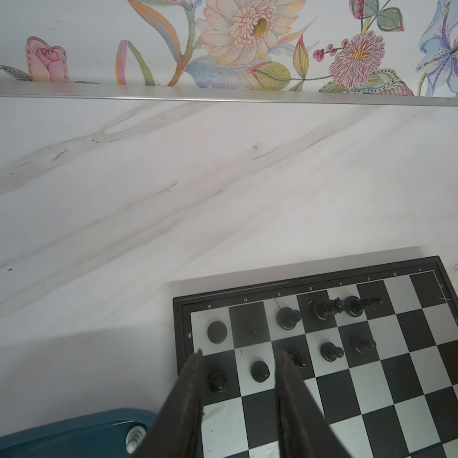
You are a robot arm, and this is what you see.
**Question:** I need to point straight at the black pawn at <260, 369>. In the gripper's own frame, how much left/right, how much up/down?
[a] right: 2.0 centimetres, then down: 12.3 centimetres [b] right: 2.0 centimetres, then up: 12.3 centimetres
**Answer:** a

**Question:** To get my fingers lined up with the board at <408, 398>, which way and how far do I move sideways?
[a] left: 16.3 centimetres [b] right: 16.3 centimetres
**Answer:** b

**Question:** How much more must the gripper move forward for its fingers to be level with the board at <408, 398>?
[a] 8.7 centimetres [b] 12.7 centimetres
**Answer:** a

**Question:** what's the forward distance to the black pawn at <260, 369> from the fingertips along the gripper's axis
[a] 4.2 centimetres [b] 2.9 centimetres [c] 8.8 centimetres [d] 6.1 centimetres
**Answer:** c

